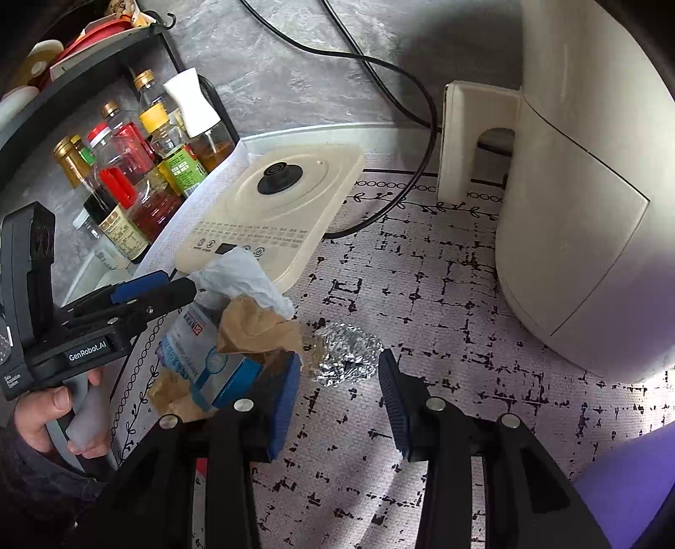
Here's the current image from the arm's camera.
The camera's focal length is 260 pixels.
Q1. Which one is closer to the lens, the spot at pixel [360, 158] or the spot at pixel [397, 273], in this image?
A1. spot at pixel [397, 273]

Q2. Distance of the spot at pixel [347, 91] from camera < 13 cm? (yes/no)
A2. No.

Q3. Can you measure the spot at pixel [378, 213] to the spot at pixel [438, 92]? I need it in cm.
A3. 16

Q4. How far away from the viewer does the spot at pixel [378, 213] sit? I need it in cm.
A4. 21

